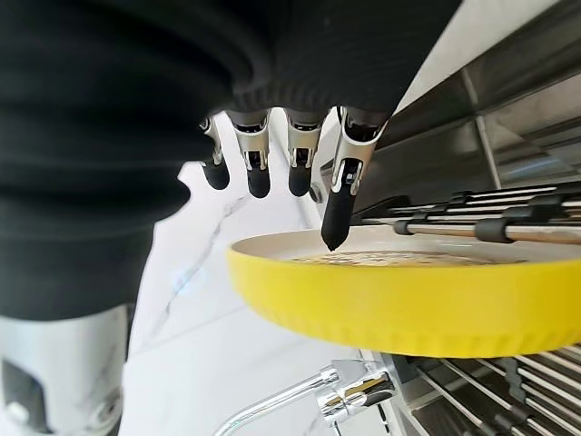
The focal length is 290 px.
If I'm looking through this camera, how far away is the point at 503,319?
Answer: 3.9 in
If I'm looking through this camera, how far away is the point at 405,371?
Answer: 14.8 in
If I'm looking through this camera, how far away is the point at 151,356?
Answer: 19.6 in
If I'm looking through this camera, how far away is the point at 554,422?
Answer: 8.8 in
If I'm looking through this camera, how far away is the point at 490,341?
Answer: 4.1 in
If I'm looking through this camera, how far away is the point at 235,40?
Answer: 2.2 in
